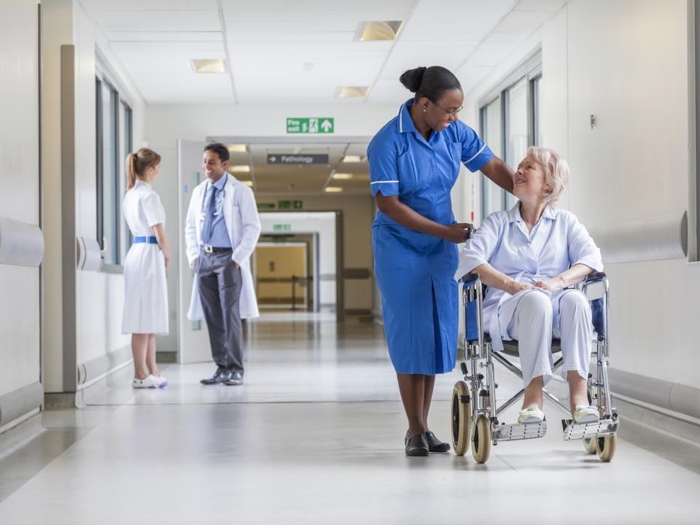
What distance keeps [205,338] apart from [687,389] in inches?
215

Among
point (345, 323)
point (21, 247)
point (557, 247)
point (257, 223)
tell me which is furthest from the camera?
point (345, 323)

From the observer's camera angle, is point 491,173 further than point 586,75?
No

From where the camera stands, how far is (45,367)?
5457mm

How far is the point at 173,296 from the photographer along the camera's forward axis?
9.32 meters

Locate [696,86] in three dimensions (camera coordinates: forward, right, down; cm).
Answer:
(394, 149, -75)

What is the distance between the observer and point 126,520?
260cm

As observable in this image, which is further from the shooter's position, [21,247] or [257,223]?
[257,223]

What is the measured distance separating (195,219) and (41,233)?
2137 millimetres

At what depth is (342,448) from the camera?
3.80 meters

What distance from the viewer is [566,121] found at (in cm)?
598

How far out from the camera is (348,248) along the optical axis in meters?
19.3

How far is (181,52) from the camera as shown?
730 centimetres

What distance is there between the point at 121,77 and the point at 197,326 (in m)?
2.31

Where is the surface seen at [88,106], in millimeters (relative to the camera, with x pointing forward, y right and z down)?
(6034, -1696, -1015)

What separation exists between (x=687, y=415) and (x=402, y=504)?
1.76 metres

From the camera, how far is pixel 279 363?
8456 mm

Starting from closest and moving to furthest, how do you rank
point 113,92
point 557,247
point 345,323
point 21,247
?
point 557,247 < point 21,247 < point 113,92 < point 345,323

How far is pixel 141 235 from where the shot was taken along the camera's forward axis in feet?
20.7

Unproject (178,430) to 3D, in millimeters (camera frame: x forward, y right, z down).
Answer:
(4352, -805, 788)

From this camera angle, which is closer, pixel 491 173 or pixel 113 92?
pixel 491 173

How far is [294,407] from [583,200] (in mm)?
2137

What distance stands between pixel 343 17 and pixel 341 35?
524 mm
